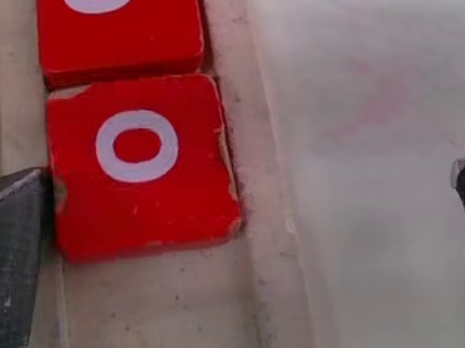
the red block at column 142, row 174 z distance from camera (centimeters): 10
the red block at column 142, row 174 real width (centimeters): 3
